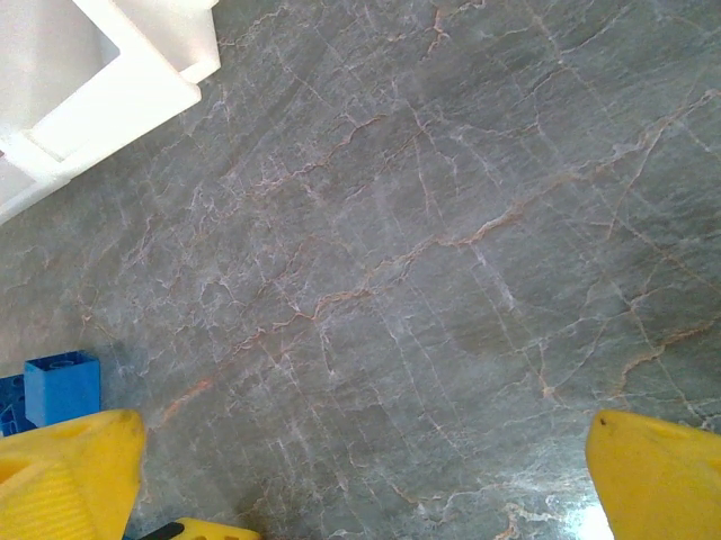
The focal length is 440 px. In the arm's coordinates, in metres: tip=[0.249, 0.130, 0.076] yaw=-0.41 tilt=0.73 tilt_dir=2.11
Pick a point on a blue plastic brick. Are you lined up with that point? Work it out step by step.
Blue plastic brick: at (61, 381)
Going straight down, the gripper lands at: (478, 365)
Error right in the image ≈ -0.256 m
Error up in the image ≈ -0.046 m
Image right, in the arm's axes = (cos(yaw), sin(yaw)) = (cos(-0.41), sin(-0.41)) = (0.917, -0.399)
Image up, in the arm's axes = (-sin(yaw), cos(yaw)) = (0.399, 0.917)
Move = error right × image right + error up × image up = -0.256 × (0.917, -0.399) + (-0.046) × (0.399, 0.917) = (-0.253, 0.060) m
New position = tip + move = (0.249, 0.130) + (-0.253, 0.060) = (-0.004, 0.190) m
Distance to move = √((-0.253)² + 0.060²) = 0.260 m
Lined up (within 0.02 m)? 0.260 ≥ 0.02, so no
